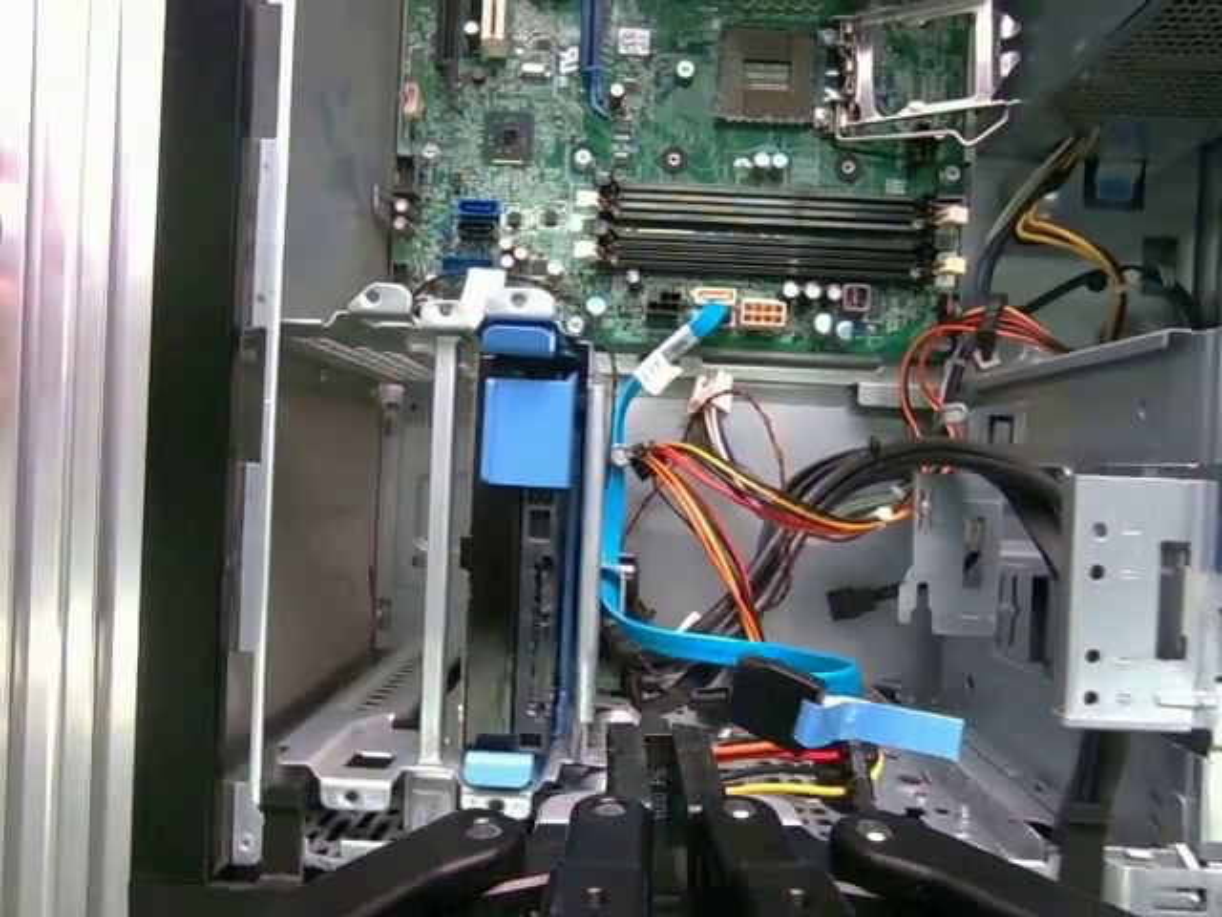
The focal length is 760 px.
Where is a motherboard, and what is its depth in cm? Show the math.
Pixel: (625, 153)
Edge pixels: (398, 178), (965, 178)
Span in pixels = 965 − 398 = 567 px
Real span ≈ 24.3 cm
Distance from the camera = focal length × real span ÷ span in pixels = 760 × 24.3 ÷ 567 = 32.6 cm
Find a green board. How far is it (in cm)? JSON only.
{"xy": [531, 85], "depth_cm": 32.5}
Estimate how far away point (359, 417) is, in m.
0.31
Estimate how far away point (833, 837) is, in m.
0.10
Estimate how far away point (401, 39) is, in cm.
32.7
